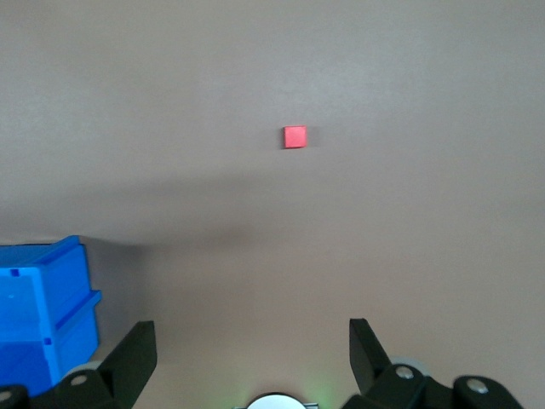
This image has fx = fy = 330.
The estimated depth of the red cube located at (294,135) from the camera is 55cm.
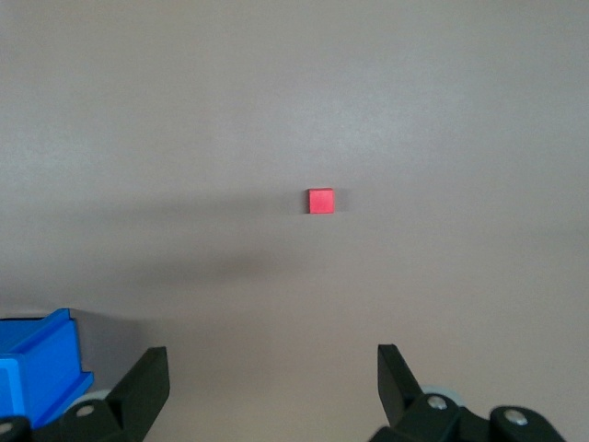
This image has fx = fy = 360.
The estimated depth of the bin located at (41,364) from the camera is 49cm.
